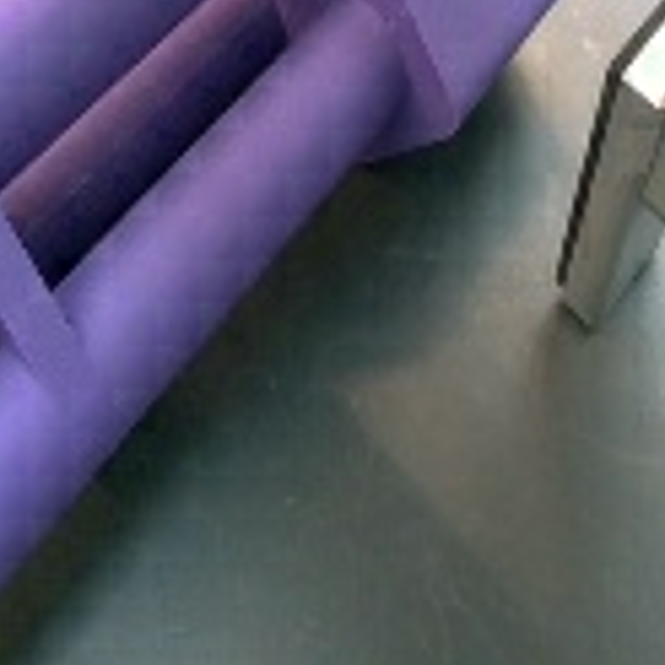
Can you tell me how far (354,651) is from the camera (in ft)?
0.351

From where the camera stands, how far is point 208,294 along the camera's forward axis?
0.105 meters

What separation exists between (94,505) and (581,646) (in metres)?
0.064

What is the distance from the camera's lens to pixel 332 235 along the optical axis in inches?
5.32

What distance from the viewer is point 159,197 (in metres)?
0.105

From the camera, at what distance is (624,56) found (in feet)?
0.364

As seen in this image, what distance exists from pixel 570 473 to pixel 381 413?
0.027 m

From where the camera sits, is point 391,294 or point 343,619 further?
point 391,294

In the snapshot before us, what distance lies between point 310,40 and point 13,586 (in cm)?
6.6

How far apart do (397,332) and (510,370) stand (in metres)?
0.017

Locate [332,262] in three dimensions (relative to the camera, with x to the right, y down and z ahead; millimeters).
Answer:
(0, -8, 133)

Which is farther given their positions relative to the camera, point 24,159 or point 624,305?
point 624,305

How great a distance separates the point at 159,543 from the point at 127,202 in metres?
0.036

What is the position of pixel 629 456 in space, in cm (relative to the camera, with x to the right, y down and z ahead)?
(4.2, 1.3, 11.8)

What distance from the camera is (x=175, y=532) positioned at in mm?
113

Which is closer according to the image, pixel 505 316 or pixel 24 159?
pixel 24 159

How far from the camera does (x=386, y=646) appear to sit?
0.107 metres

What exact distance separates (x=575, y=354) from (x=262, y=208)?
2.00 inches

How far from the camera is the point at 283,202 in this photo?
110 millimetres

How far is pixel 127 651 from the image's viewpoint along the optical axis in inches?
4.19

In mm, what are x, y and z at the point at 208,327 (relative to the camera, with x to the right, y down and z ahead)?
(-15, -1, 107)
